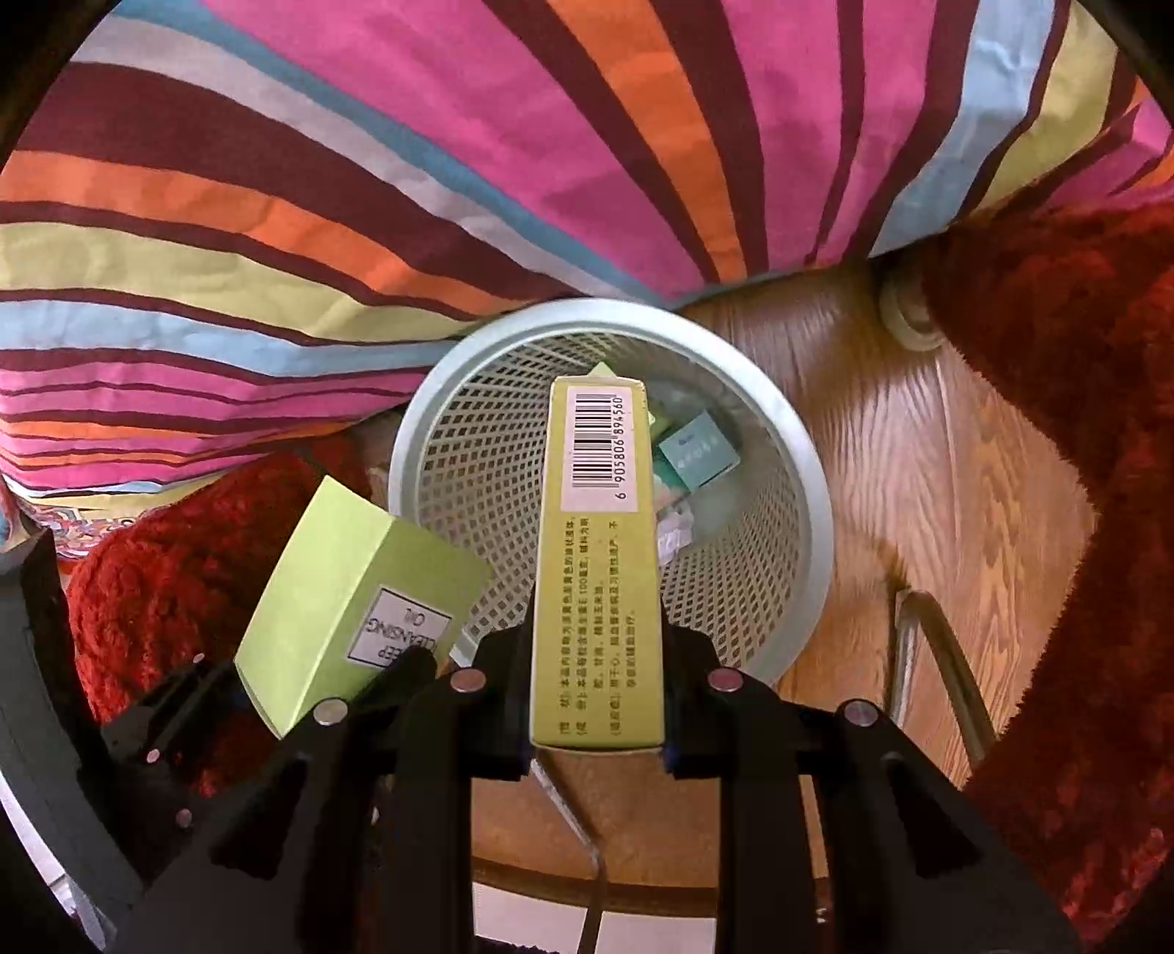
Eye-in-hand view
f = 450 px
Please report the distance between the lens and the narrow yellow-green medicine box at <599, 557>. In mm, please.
The depth is 87 millimeters.

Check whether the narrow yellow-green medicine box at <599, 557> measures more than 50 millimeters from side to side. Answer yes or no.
No

